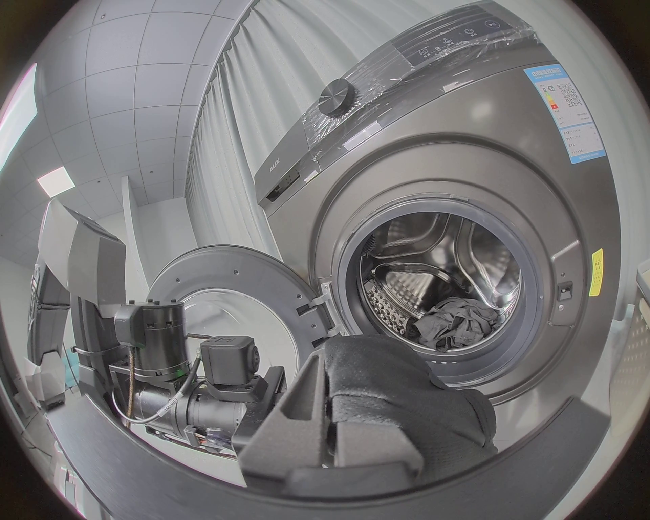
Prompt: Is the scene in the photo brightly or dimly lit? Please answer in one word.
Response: Brightly

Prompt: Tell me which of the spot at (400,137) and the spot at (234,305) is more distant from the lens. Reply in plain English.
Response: Between the spot at (400,137) and the spot at (234,305), the one lying at greater depth is the spot at (234,305).

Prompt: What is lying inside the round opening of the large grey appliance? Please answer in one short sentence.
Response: A crumpled piece of dark fabric is lying inside the round opening.

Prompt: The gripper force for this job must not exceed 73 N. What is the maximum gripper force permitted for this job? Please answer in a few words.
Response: 73 N

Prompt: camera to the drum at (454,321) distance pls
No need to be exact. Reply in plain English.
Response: In camera coordinates, the drum at (454,321) has a depth of 13 in.

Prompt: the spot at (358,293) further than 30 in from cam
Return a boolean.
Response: false

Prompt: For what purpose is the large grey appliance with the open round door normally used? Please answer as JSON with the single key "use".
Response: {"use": "washing clothes"}

